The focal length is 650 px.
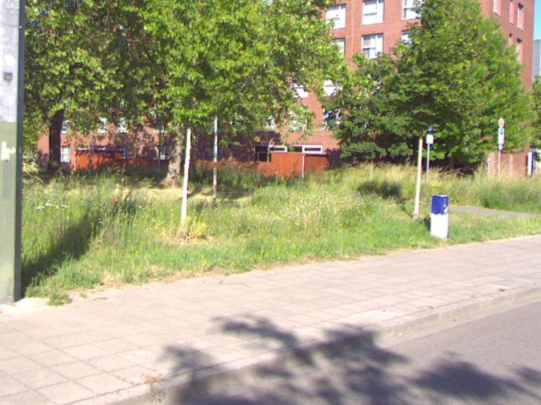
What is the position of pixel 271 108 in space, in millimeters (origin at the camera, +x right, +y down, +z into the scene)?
(-25, -3253, 23647)

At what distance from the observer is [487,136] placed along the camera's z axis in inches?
1852

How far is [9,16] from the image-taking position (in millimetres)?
5761

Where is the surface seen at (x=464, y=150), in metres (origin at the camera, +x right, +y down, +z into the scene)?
(12.60, -3.41, 47.53)

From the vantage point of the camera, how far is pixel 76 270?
6.99m

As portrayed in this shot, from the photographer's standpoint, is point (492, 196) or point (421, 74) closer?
point (421, 74)

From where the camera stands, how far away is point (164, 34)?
1061 cm

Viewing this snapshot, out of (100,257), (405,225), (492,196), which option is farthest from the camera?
(492,196)

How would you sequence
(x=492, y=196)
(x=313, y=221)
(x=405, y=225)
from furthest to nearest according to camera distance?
(x=492, y=196) > (x=405, y=225) > (x=313, y=221)

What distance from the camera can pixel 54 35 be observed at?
18381mm

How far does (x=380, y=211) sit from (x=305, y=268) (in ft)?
24.7

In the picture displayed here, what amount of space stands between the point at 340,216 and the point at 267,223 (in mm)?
3283

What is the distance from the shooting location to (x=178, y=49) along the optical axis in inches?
417

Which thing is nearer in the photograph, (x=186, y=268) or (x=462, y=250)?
(x=186, y=268)

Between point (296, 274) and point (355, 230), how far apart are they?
5.25m

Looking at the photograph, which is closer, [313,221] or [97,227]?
[97,227]

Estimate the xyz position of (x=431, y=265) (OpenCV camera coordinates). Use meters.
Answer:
(2.27, 0.88, 10.37)

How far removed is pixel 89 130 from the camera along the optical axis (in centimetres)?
6534

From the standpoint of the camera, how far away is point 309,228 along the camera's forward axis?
1268cm

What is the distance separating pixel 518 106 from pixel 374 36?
16626 millimetres

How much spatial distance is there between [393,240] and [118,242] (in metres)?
5.47

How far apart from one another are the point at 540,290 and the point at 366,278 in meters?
2.36

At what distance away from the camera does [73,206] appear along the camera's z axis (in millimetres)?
10194
